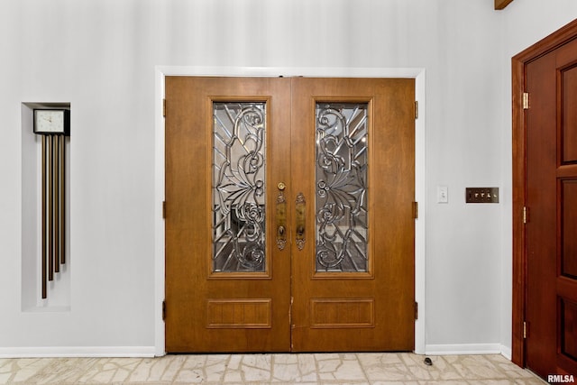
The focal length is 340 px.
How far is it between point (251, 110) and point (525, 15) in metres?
1.80

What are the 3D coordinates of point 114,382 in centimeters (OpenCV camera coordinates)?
(-101, 111, 198)

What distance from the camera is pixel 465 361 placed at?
2.22 metres

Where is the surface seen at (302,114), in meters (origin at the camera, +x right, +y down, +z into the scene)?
(0.09, -0.53, 2.29)

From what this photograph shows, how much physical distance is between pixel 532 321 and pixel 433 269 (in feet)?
2.04

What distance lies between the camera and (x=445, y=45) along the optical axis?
2299 mm

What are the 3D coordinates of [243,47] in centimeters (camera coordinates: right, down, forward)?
(-30, -96, 227)

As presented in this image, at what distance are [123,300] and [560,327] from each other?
2.63 m

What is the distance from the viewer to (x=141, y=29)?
225cm

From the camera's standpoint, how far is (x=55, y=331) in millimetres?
2248

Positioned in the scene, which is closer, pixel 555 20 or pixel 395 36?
pixel 555 20

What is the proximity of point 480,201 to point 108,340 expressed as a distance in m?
2.65

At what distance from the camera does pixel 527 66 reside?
83.4 inches

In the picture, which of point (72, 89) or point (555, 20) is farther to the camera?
point (72, 89)

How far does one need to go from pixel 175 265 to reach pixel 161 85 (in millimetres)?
1205

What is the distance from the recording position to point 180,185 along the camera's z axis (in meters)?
2.29

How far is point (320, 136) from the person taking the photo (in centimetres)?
231

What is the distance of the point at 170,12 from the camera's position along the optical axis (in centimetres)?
225

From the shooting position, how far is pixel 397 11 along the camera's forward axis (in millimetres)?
2281

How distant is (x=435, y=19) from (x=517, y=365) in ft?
7.57
